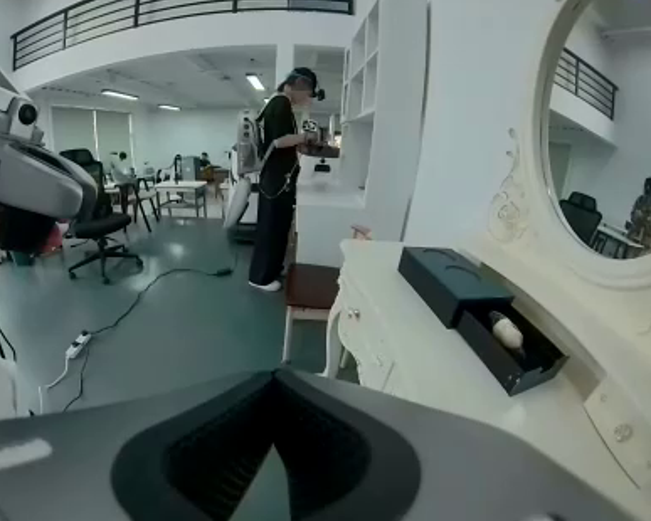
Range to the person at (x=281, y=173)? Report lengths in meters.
1.741m.
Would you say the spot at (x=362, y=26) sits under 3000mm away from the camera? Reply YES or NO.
YES.
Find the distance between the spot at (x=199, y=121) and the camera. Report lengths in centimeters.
456.2cm.
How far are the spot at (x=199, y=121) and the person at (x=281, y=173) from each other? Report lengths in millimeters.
4339mm.
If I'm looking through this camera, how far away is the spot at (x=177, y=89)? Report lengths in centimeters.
409.4cm.
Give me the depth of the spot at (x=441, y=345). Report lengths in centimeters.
47.8cm.
